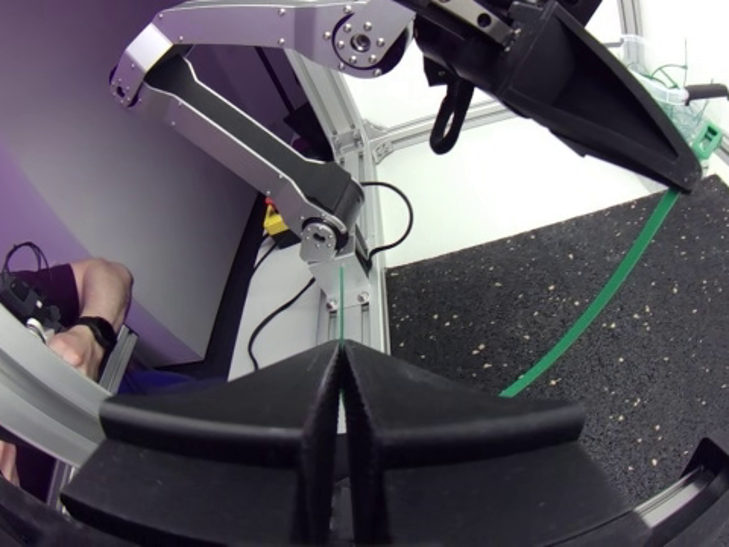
In the comparison between pixel (579, 91) and pixel (319, 313), the closer to the camera is pixel (579, 91).
The 3D distance between pixel (550, 22) and pixel (579, 91) comes to 3cm.
The distance between the lens and pixel (155, 146) is 142cm.
The difference in camera distance, pixel (550, 22) minus pixel (255, 531), is 6cm.
